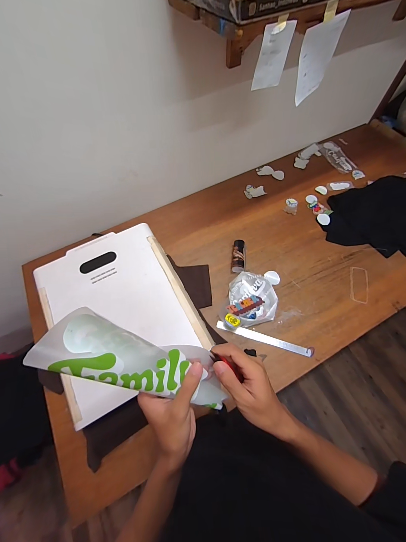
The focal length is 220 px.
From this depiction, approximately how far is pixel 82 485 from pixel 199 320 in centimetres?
54.7

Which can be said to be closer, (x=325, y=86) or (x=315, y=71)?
(x=315, y=71)

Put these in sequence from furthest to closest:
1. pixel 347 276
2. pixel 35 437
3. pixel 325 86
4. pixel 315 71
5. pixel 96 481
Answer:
pixel 325 86
pixel 35 437
pixel 347 276
pixel 96 481
pixel 315 71

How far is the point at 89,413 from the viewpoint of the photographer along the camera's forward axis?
1.839 feet

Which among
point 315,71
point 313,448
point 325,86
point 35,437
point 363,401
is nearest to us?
point 313,448

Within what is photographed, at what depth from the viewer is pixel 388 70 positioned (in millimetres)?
1126

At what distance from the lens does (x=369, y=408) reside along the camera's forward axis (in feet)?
4.458

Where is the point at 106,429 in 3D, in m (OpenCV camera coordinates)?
(-0.280, 0.458, 0.644)

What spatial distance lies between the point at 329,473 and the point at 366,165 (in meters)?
1.388

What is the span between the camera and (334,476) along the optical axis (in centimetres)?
31.0

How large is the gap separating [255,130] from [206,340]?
94.2cm

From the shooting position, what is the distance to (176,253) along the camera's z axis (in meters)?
0.953

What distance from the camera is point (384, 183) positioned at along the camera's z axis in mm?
1057

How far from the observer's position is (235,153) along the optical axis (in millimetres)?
1069

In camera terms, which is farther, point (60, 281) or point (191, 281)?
point (191, 281)

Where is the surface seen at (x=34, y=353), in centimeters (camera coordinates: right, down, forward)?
(-18.0, 8.9, 23.9)

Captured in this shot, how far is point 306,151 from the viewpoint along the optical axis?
122.6cm

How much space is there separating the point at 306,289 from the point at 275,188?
0.542 meters

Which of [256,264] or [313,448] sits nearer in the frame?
[313,448]

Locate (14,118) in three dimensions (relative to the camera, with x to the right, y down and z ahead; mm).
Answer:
(-532, -431, 630)

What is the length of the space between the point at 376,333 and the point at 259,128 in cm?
155.2

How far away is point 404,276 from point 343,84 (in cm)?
108.3

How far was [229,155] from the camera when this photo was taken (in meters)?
1.068
